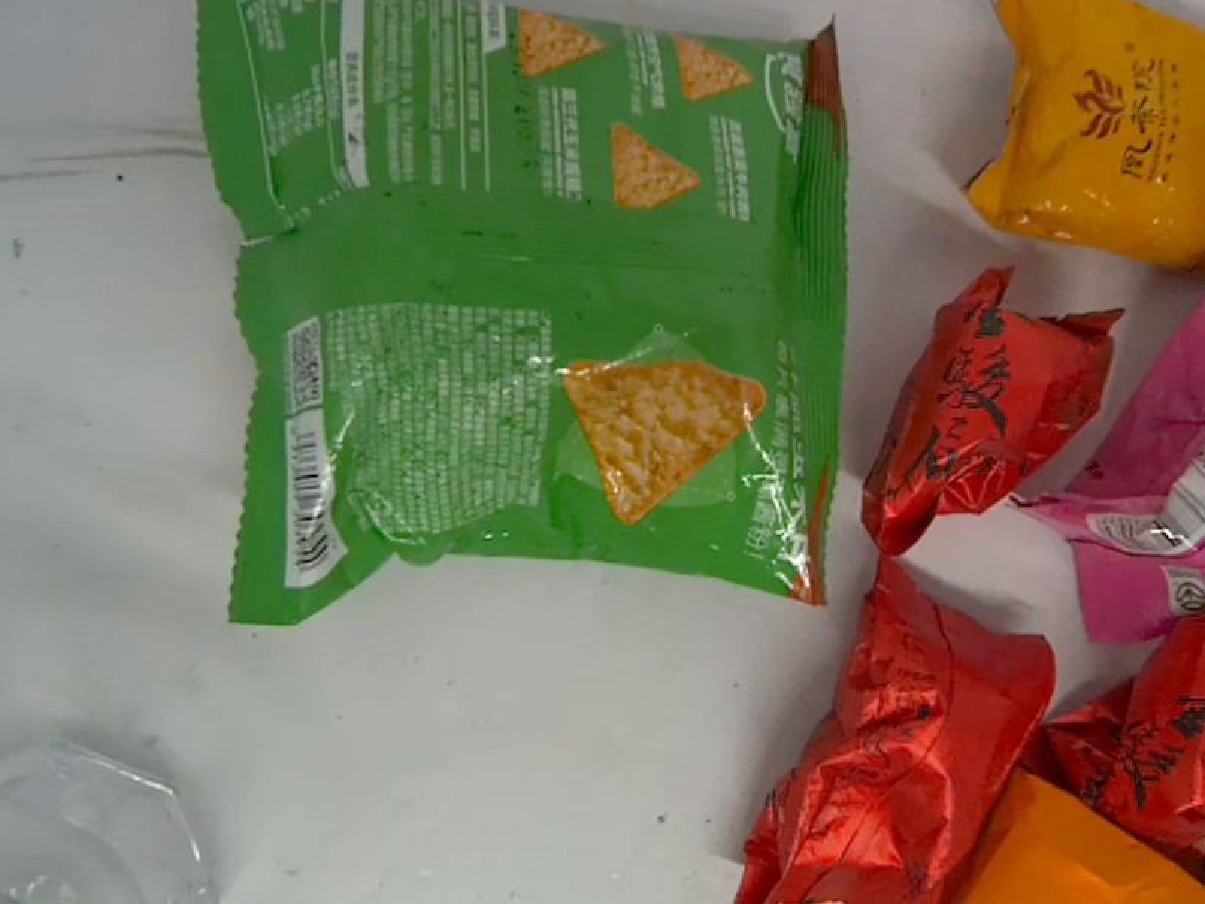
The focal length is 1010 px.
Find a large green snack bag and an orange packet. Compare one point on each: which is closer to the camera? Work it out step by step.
Large green snack bag: pixel (538, 203), depth ≈ 20.1 cm
Orange packet: pixel (1165, 123), depth ≈ 25.0 cm
Depths: 20.1 < 25.0
Closer: large green snack bag
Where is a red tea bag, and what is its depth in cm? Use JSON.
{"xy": [1005, 384], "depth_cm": 22.6}
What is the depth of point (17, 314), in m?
0.21
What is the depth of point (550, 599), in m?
0.24
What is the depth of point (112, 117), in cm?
21.7
